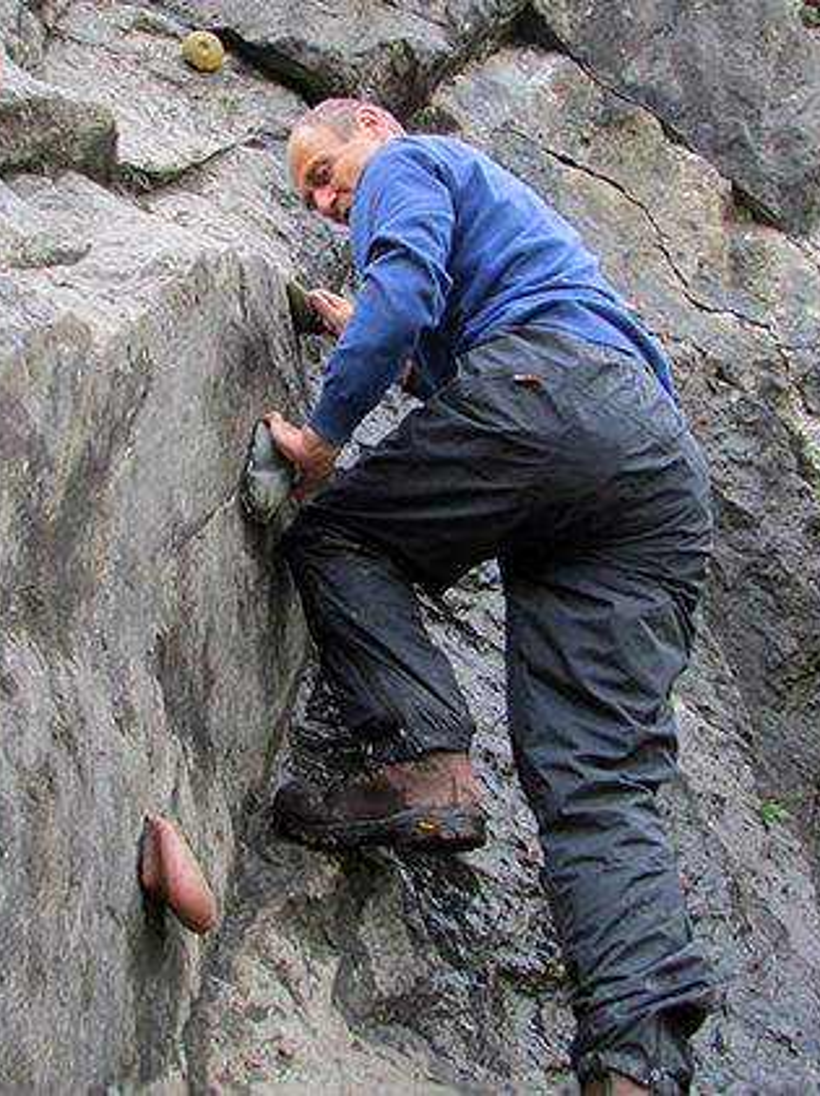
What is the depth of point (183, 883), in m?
1.909
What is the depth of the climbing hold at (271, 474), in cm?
257.8
